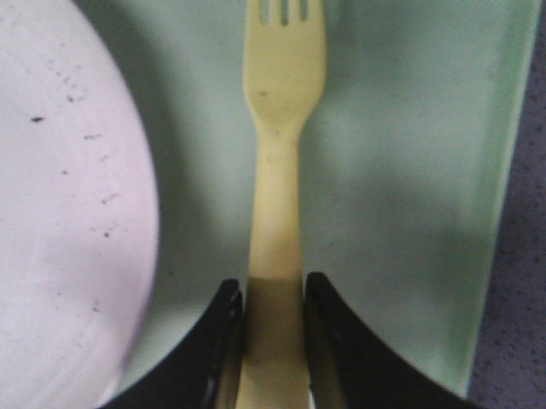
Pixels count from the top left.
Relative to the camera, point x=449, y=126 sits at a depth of 16 centimetres.
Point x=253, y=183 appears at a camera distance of 15 centimetres.
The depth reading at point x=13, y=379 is 14 centimetres.
